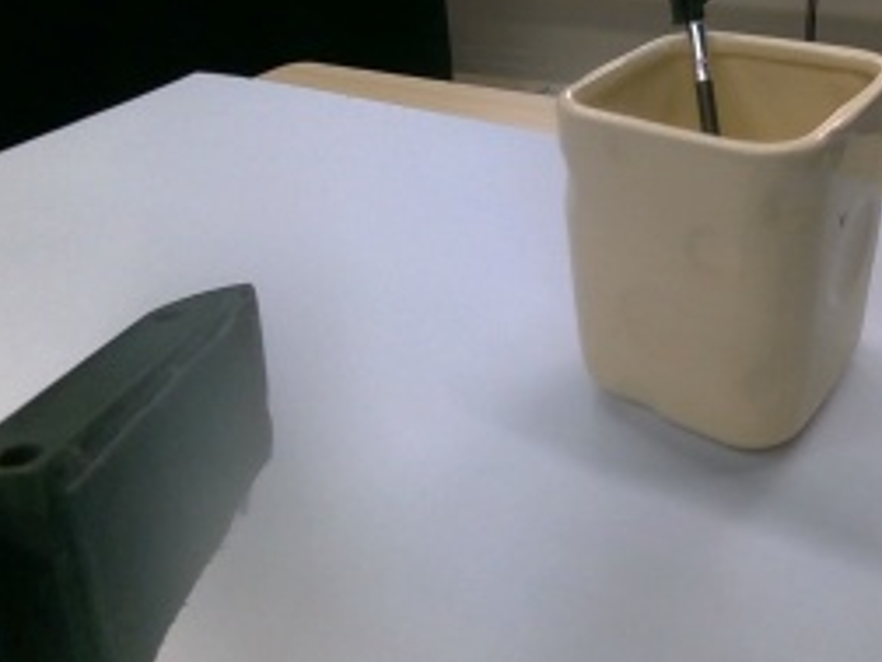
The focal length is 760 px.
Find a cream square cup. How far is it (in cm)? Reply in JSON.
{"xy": [726, 250], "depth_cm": 20.0}
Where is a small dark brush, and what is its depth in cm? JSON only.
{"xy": [694, 5], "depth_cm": 25.5}
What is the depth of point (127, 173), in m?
0.485
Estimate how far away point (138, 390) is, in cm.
6.8
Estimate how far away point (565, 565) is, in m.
0.216
